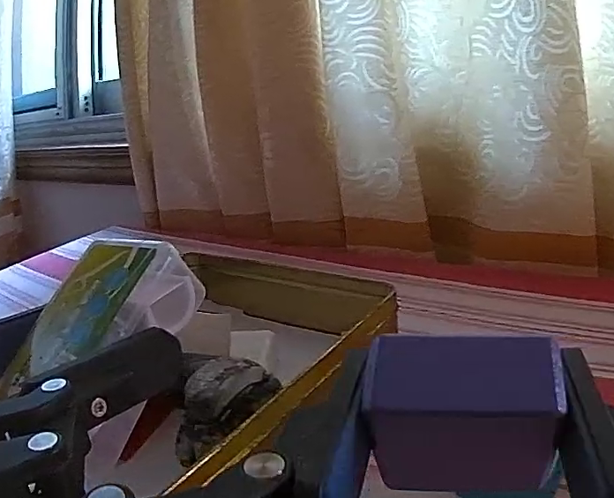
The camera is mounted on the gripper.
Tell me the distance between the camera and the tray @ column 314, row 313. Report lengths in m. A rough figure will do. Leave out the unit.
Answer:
0.40
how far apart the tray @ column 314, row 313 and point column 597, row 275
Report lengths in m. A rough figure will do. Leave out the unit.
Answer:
0.27
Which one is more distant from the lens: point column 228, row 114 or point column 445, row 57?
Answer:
point column 228, row 114
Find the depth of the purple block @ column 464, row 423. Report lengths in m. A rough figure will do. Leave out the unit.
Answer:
0.09
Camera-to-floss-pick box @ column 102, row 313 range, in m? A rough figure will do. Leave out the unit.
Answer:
0.16
